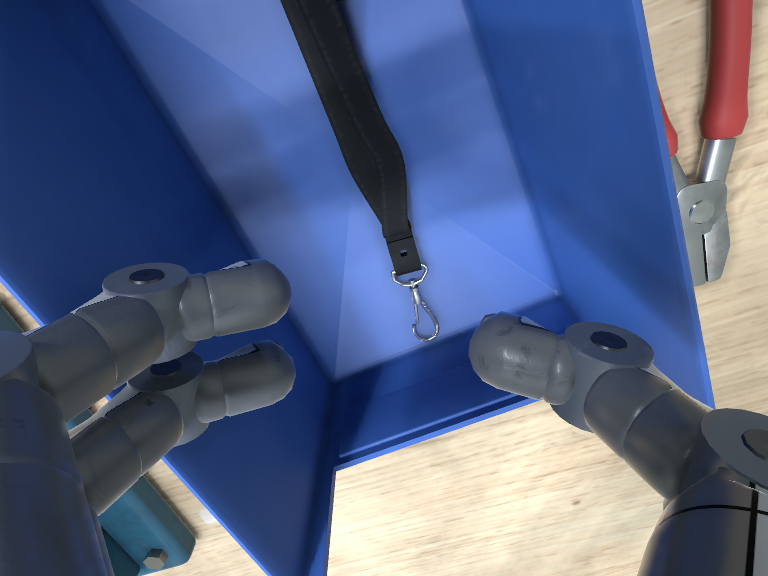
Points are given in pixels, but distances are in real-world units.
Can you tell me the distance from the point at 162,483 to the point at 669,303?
32.0 centimetres

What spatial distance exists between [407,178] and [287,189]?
0.058m

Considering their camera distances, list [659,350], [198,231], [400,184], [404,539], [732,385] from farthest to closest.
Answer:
[404,539], [732,385], [400,184], [198,231], [659,350]

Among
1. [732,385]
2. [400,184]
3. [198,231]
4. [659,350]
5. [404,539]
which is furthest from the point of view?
[404,539]

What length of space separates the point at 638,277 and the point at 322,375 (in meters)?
0.175

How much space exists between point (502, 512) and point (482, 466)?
4.8cm

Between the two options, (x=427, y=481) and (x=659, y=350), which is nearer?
(x=659, y=350)

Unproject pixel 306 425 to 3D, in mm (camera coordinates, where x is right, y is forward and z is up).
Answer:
(-37, 220, -65)

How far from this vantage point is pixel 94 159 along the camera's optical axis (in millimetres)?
152

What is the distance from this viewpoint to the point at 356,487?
0.314m

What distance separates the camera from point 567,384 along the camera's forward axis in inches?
3.94

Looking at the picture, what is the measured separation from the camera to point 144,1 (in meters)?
0.187

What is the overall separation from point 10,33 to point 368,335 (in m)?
0.188

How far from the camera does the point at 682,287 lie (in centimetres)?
11.2

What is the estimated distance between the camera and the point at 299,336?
0.251 meters

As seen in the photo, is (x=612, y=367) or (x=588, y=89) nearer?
(x=612, y=367)

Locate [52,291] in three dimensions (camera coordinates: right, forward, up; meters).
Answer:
(-0.085, 0.118, -0.001)

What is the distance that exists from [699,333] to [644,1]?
154 millimetres

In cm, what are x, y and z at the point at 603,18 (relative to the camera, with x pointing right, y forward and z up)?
(4.5, 9.5, 5.6)

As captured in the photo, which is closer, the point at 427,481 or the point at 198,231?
the point at 198,231

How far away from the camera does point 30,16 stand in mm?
149

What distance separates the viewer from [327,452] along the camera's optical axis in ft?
0.728

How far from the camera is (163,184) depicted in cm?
18.4
